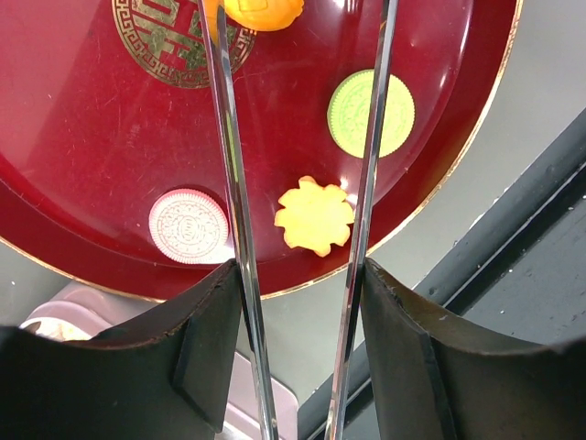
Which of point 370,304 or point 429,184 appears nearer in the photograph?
point 370,304

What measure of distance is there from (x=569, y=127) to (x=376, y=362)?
193 mm

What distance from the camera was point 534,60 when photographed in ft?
0.61

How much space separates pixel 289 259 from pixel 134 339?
14.6cm

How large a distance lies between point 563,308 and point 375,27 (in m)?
0.21

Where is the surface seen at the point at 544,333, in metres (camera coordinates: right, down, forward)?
(0.168, 0.077, 0.242)

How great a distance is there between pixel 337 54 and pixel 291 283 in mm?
123

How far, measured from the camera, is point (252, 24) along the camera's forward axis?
161 mm

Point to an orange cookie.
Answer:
(261, 10)

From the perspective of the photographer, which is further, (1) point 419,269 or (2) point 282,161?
(1) point 419,269

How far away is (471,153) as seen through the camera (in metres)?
0.20

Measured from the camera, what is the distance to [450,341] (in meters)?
0.07

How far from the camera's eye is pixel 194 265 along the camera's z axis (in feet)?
0.71

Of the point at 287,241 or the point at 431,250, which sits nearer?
the point at 287,241

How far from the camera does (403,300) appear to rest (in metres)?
0.10

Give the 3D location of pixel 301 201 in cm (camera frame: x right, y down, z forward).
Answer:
(0.2, -1.0, 19.2)

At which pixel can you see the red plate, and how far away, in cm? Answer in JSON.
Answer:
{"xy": [82, 137], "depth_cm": 19.1}

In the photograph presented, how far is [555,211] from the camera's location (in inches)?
8.76

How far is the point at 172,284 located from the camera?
20.9cm
